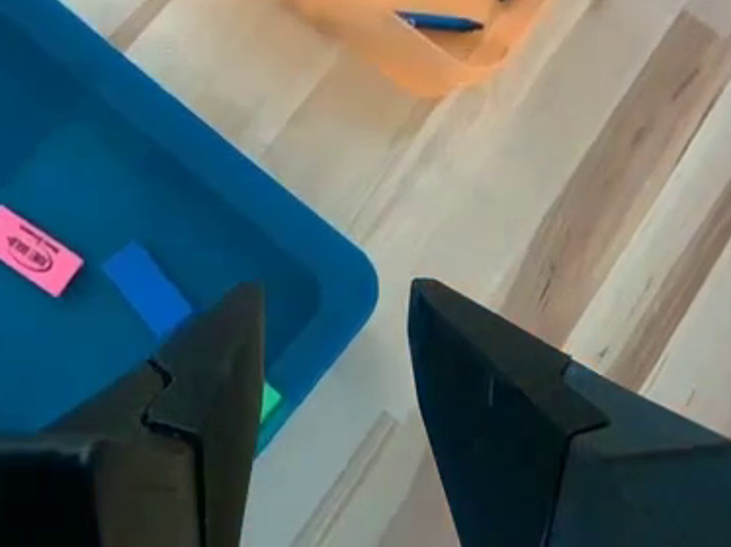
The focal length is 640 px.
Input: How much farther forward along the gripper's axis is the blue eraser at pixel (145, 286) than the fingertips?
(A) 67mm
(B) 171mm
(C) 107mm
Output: B
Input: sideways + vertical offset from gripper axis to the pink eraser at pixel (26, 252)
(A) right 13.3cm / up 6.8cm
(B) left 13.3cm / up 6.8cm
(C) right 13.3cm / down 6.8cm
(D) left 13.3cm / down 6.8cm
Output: D
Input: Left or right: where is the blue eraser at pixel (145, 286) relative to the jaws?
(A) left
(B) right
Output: A
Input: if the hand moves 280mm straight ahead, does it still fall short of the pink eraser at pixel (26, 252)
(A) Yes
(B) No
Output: B
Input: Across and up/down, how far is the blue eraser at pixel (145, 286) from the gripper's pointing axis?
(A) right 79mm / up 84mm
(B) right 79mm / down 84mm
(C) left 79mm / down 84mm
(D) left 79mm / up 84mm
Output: C
